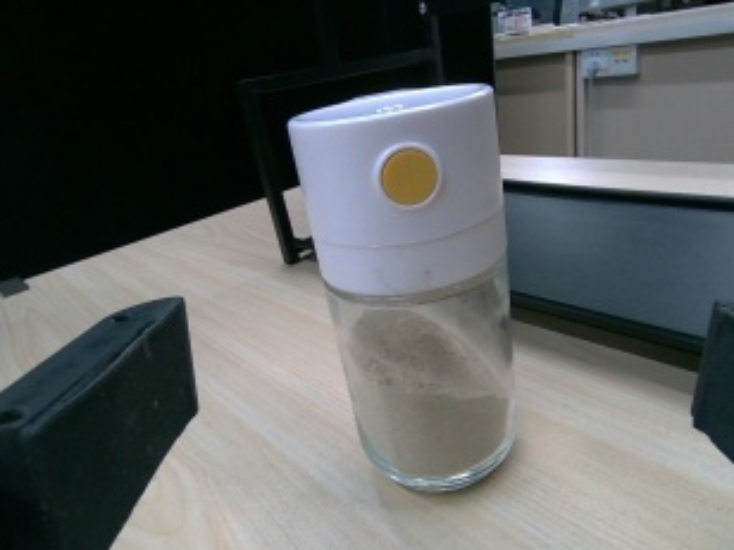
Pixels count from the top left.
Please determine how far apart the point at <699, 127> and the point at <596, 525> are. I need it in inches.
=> 63.7 in
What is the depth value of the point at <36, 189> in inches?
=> 45.8 in
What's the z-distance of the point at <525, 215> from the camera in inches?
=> 18.0 in
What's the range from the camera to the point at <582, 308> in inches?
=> 10.9 in
